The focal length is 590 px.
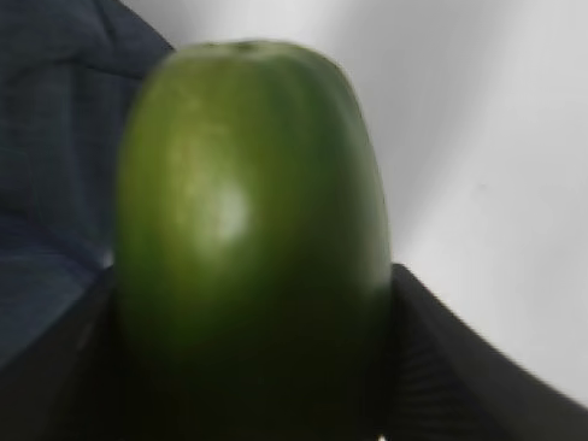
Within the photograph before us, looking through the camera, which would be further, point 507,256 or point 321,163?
point 507,256

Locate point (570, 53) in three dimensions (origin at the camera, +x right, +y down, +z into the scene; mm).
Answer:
(137, -83, 299)

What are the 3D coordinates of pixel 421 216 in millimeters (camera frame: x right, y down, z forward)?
(65, -2, 308)

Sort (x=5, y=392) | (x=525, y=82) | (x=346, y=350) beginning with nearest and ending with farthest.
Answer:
(x=5, y=392) < (x=346, y=350) < (x=525, y=82)

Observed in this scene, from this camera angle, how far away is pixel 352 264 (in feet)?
0.306

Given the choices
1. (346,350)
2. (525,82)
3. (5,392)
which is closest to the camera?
(5,392)

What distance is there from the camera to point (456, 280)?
0.308 meters

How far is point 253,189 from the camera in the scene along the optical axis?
0.084 metres

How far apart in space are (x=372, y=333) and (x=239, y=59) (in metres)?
0.050

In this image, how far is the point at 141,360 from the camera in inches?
3.76

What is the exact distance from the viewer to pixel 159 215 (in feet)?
0.288

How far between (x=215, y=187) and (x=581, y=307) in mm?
271

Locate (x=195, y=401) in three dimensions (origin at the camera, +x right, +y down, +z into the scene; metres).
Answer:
(-0.015, 0.027, 0.091)

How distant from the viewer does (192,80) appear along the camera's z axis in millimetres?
89

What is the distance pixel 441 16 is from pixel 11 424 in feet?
0.943

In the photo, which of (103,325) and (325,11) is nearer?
(103,325)

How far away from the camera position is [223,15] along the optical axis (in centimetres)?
31.0

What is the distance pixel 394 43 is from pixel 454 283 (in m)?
0.126

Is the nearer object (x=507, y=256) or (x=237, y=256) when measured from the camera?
(x=237, y=256)

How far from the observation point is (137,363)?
0.316 ft

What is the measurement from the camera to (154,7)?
31.3 centimetres

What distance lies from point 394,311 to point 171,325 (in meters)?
0.038

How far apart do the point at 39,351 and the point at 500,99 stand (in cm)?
27.1
